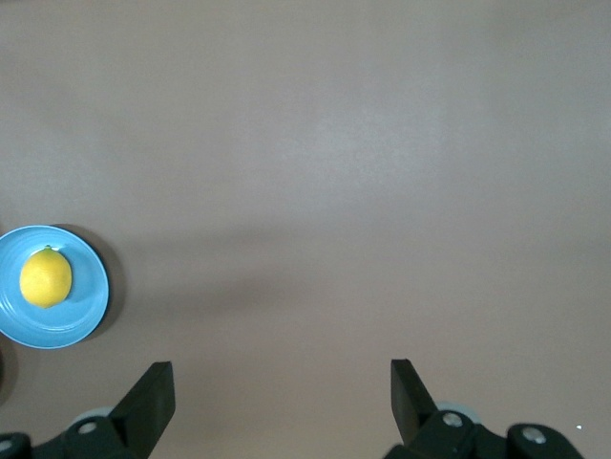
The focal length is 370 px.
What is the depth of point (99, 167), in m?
0.58
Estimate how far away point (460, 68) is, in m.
0.57
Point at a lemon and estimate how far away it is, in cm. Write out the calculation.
Pixel: (46, 277)
Edge pixels: (33, 304), (59, 252)
Size in pixels = sqrt((59 - 33)^2 + (304 - 252)^2) = 58 px
Actual size: about 8.3 cm
Distance = focal length * actual size / size in pixels = 370 * 8.3 / 58 = 52.9 cm
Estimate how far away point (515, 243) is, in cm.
60.6
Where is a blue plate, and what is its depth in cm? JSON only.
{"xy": [88, 307], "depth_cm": 59.5}
